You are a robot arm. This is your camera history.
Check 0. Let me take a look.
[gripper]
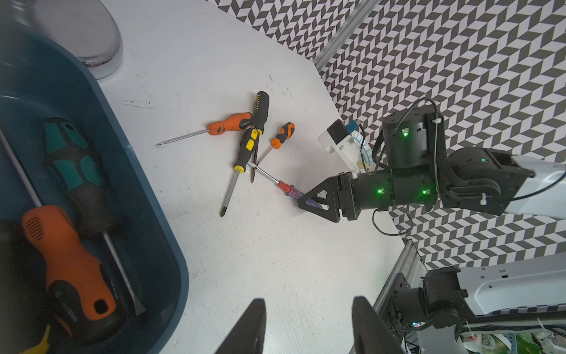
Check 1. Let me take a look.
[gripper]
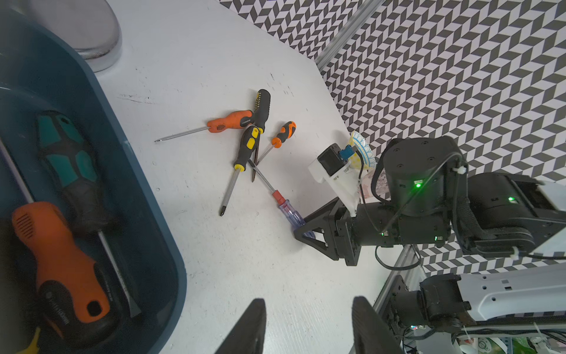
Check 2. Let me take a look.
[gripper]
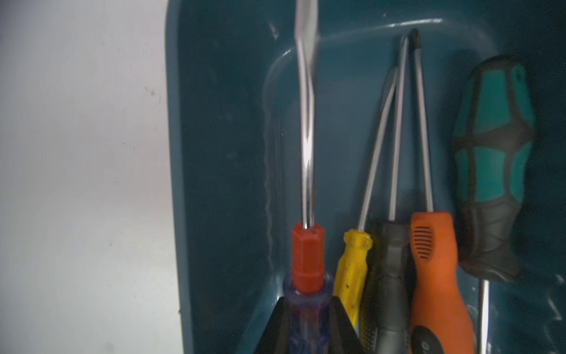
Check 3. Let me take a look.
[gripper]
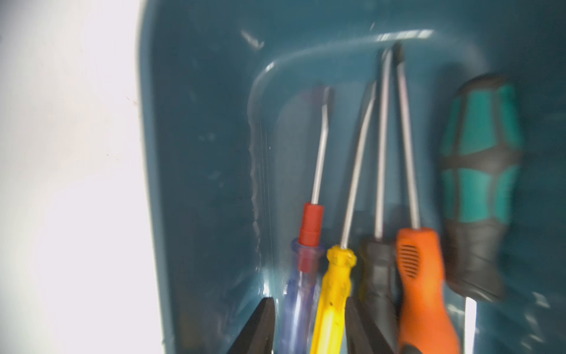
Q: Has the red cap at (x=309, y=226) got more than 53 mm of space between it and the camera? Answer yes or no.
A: yes
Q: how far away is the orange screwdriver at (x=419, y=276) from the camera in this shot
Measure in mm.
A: 103 mm
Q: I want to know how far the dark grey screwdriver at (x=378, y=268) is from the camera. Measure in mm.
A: 109 mm
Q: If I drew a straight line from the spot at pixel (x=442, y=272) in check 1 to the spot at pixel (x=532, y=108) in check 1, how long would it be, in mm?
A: 495 mm
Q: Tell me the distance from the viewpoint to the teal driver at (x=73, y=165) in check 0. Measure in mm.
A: 159 mm
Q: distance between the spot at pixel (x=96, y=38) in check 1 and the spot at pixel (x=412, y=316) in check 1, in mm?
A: 616 mm
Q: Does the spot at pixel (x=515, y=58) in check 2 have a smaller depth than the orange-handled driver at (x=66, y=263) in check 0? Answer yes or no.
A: yes
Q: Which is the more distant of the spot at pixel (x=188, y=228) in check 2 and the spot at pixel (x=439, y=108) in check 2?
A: the spot at pixel (x=439, y=108) in check 2
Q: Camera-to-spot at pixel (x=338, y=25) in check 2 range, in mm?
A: 115 mm
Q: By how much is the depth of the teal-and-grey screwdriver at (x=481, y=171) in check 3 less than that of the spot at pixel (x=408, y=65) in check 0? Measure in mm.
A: 543 mm
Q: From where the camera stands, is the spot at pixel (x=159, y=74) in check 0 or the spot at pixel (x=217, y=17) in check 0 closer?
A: the spot at pixel (x=159, y=74) in check 0
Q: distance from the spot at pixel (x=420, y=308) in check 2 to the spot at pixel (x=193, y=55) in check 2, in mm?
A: 156 mm
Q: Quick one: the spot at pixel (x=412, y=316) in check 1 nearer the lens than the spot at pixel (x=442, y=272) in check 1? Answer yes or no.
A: yes
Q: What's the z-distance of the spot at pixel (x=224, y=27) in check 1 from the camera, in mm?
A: 441 mm
